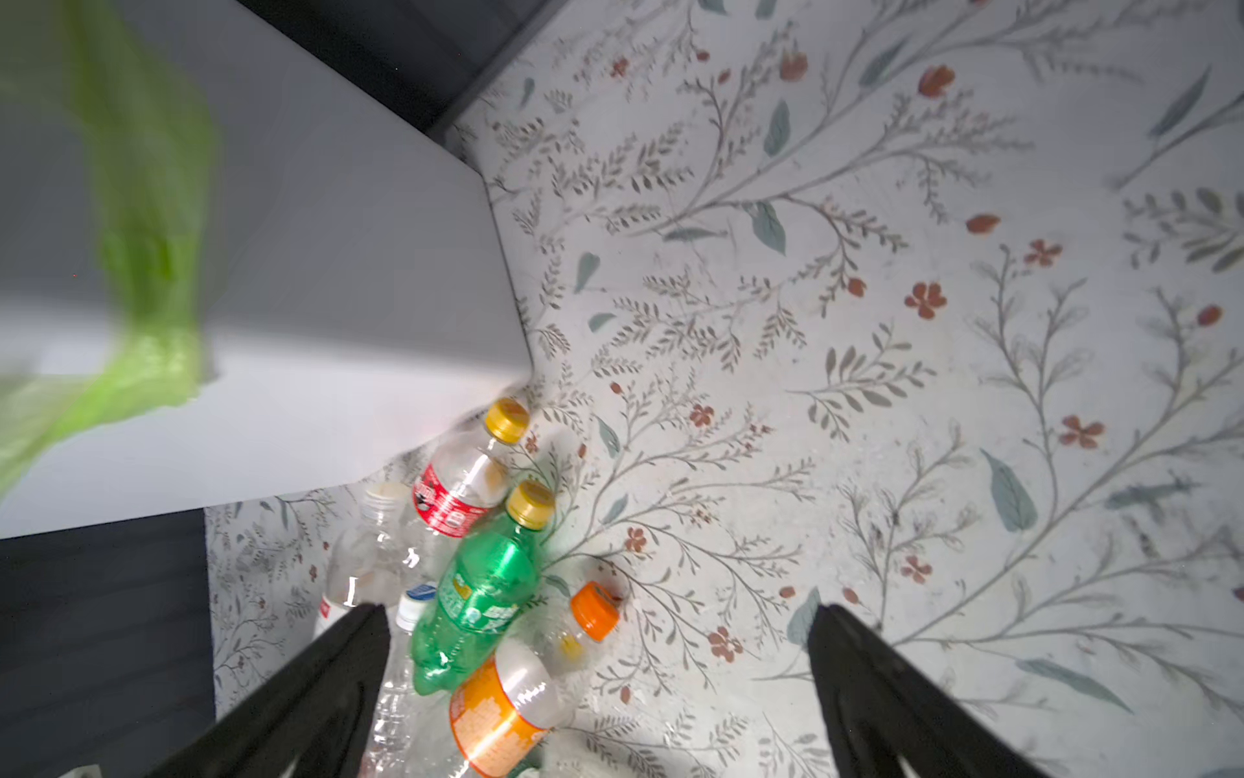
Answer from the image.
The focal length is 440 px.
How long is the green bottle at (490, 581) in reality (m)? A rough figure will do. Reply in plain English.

End to end, the green bottle at (490, 581) spans about 0.16 metres.

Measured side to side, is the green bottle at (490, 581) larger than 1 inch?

yes

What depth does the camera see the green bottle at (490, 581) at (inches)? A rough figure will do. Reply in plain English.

The camera is separated from the green bottle at (490, 581) by 11 inches.

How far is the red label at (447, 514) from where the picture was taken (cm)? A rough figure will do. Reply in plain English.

The distance from the camera to the red label at (447, 514) is 31 centimetres.

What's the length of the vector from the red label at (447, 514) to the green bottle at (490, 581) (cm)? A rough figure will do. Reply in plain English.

The actual distance between the red label at (447, 514) and the green bottle at (490, 581) is close to 6 centimetres.

